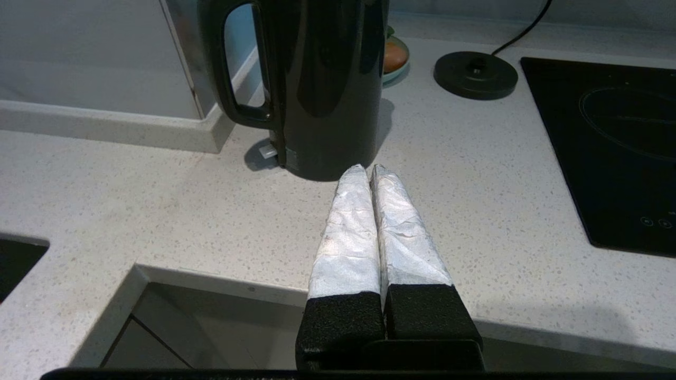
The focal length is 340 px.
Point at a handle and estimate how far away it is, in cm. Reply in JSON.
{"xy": [254, 116], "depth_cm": 37.7}
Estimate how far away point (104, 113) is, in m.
0.464
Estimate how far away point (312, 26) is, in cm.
28.2
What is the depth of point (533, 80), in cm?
57.4
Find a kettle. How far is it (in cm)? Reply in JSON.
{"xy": [320, 36], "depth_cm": 28.8}
